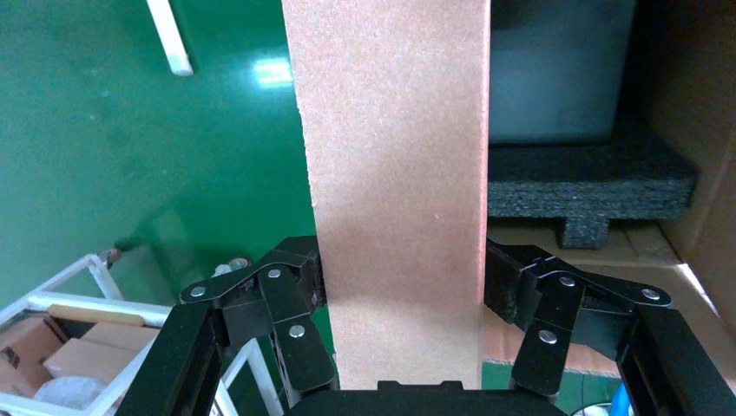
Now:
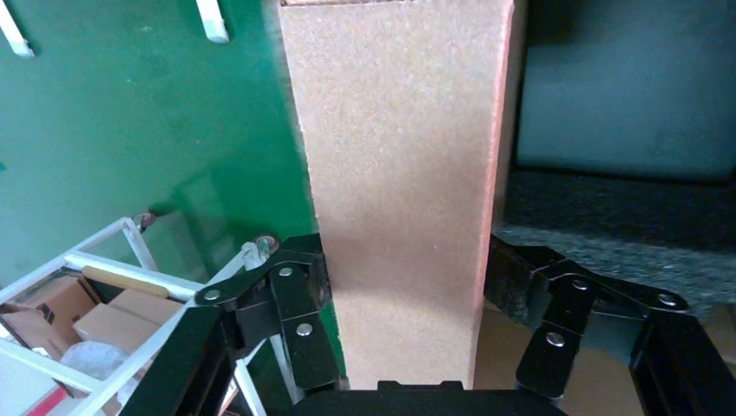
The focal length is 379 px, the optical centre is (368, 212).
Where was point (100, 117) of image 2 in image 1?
[61, 156]
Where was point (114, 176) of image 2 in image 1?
[76, 214]
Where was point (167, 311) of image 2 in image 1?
[144, 338]
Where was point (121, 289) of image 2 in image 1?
[91, 324]
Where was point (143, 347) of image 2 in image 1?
[123, 373]
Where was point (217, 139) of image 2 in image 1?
[184, 168]
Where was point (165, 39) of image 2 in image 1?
[130, 76]
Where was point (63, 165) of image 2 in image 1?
[19, 209]
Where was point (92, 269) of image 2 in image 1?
[59, 307]
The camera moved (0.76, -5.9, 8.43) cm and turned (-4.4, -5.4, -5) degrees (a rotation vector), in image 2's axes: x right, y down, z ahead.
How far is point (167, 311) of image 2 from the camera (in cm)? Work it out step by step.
Same point in image 1: (144, 338)
Lens distortion: small
Corrected for the turn = (144, 338) rotated by (4.4, 5.4, 5) degrees = (186, 284)
Disparity in y = 284 - 311 = -27 px
Pixels from centre = 284 - 212 = 72 px
Depth = (focal length * move down - pixels from centre * move ahead) / disparity = (379 * (-5.9) - 72 * 8.43) / (-27) = (-2236.1 - 606.96) / (-27) = -2843.06 / (-27) = 105.3 cm
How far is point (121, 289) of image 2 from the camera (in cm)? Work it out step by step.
Same point in image 1: (91, 324)
Lens distortion: small
Corrected for the turn = (91, 324) rotated by (4.4, 5.4, 5) degrees = (140, 266)
Disparity in y = 266 - 289 = -23 px
Pixels from centre = 266 - 212 = 54 px
Depth = (focal length * move down - pixels from centre * move ahead) / disparity = (379 * (-5.9) - 54 * 8.43) / (-23) = (-2236.1 - 455.22) / (-23) = -2691.32 / (-23) = 117.0 cm
